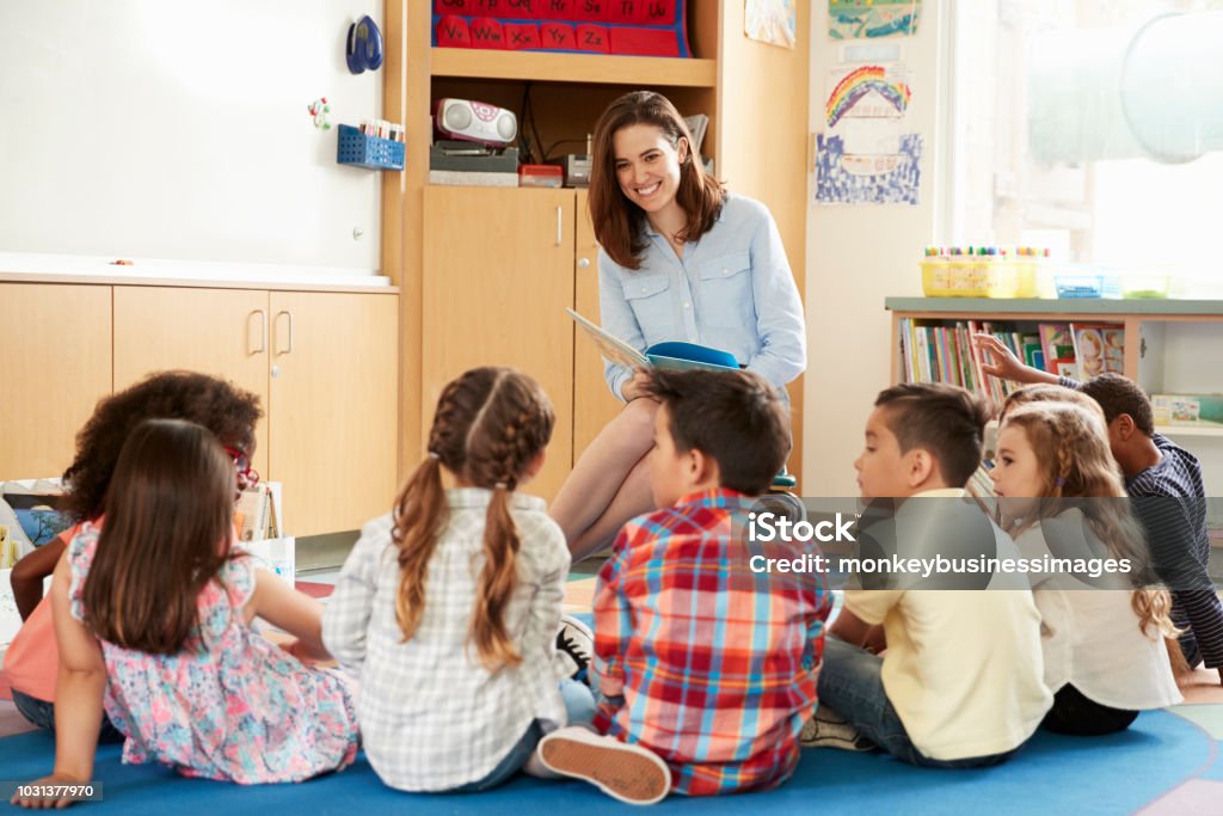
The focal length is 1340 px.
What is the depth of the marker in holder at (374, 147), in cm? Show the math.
Edge pixels: (336, 143), (405, 155)
Physical size ~ 19.1 cm
Size in the image = sqrt((405 - 336)**2 + (155 - 143)**2) = 70 px
Depth = focal length * physical size / size in the image = 1340 * 19.1 / 70 = 365.6 cm
